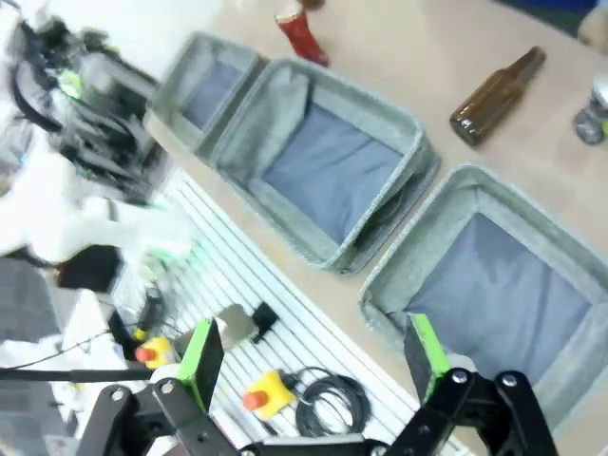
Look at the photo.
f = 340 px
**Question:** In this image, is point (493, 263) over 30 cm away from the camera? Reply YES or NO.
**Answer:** YES

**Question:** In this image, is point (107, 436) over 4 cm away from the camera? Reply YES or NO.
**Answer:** YES

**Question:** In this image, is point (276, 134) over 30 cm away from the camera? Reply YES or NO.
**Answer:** YES

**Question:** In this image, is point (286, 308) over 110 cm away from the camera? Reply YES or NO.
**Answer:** NO

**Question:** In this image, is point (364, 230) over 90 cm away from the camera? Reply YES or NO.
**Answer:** NO

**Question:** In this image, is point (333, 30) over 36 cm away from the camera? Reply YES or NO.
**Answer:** YES

